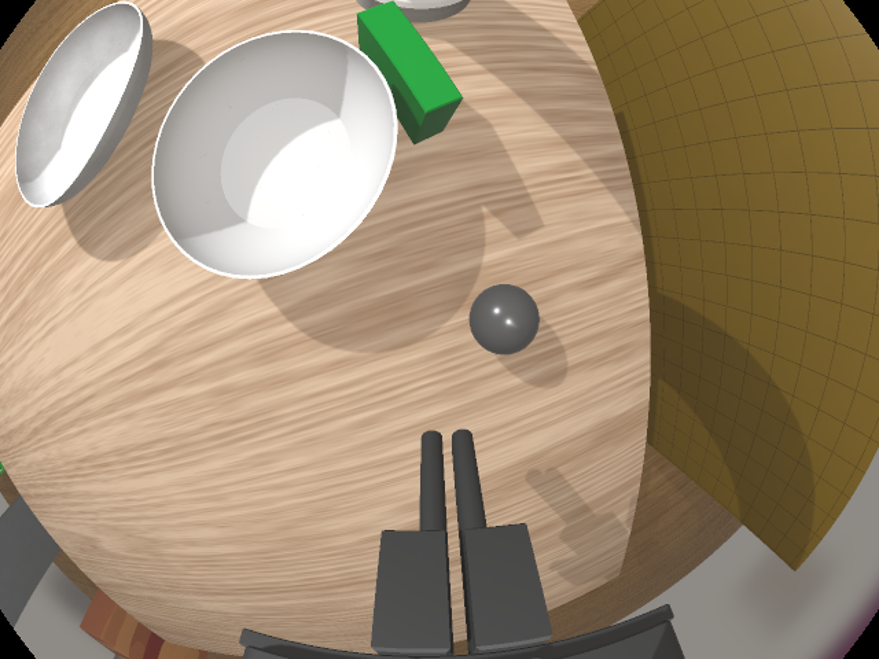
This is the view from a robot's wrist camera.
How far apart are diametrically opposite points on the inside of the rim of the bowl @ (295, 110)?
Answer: 13.3 cm.
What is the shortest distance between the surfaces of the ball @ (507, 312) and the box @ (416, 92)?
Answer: 9.8 cm.
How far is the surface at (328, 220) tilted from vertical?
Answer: 40 degrees.
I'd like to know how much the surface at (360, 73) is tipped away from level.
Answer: 68 degrees.
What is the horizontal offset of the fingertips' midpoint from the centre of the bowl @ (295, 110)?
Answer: 16.7 cm.
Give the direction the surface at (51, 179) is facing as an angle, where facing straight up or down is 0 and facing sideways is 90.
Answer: 41 degrees.
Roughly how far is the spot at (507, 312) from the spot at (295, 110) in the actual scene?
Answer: 17.6 cm.
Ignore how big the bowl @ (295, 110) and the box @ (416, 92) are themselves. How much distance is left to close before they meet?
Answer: 0.5 cm.
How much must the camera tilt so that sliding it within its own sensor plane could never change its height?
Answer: 18 degrees.
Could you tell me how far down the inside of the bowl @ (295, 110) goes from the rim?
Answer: 4.1 cm.
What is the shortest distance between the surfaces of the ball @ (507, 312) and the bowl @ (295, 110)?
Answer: 7.9 cm.
